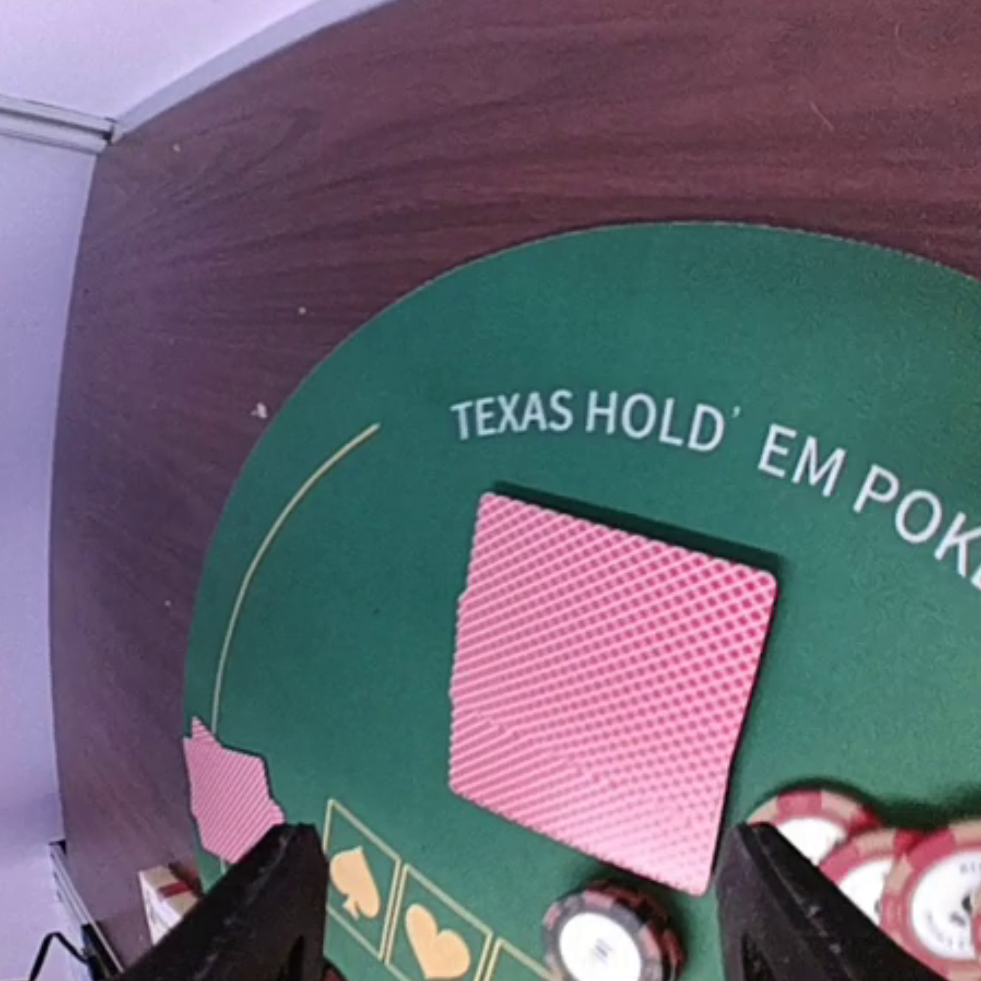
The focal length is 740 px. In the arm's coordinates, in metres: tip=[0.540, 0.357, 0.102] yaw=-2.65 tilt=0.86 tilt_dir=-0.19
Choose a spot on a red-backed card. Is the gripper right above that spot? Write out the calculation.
Red-backed card: at (608, 643)
Spot straight below the gripper: (767, 734)
Gap right in the picture ~ -0.041 m
Gap up in the picture ~ 0.020 m
Picture right, in the arm's axes = (cos(yaw), sin(yaw)) = (cos(-2.65), sin(-2.65)) = (-0.882, -0.472)
Picture up, in the arm's axes = (-sin(yaw), cos(yaw)) = (0.472, -0.882)
Move = gap right * picture right + gap up * picture up = -0.041 * (-0.882, -0.472) + 0.020 * (0.472, -0.882) = (0.046, 0.002) m
New position = tip + move = (0.540, 0.357) + (0.046, 0.002) = (0.586, 0.359) m
Length of the move = sqrt(0.046**2 + 0.002**2) = 0.046 m
Lined up (within 0.02 m)? 0.046 >= 0.02, so no
